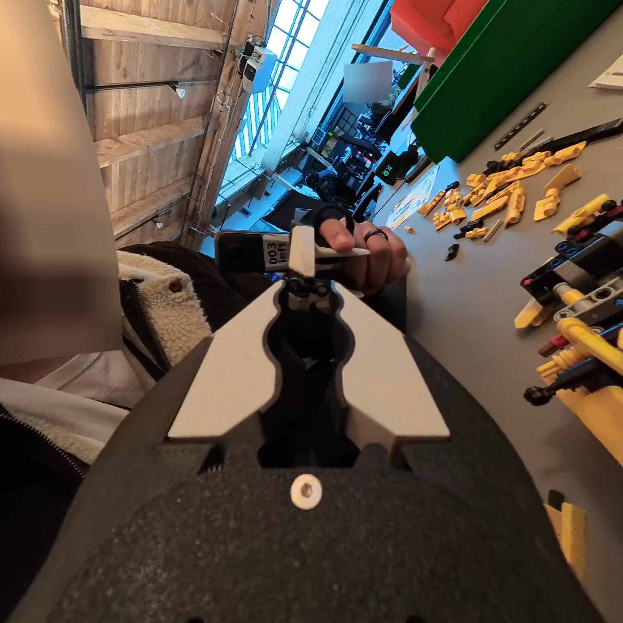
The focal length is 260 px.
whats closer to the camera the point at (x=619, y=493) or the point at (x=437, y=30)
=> The nearer one is the point at (x=619, y=493).
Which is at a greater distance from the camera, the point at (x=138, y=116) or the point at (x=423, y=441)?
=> That's the point at (x=138, y=116).
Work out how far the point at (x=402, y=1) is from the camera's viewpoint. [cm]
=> 69.0 centimetres, roughly.
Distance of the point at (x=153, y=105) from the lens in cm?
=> 353.5 centimetres.
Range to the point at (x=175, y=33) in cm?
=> About 298.9 centimetres from the camera.
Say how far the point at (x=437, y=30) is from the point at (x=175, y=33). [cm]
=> Roughly 383.5 centimetres in a straight line.
